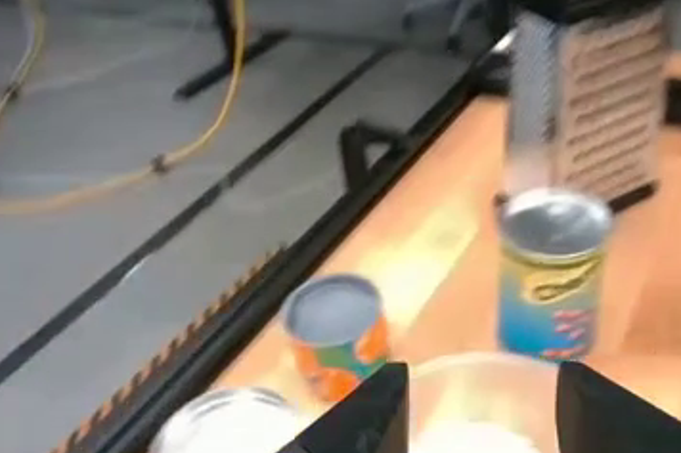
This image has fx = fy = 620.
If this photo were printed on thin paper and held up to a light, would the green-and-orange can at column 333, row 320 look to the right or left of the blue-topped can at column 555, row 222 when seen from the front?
Left.
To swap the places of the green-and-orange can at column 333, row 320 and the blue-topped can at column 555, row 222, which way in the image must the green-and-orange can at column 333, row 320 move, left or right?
Right.
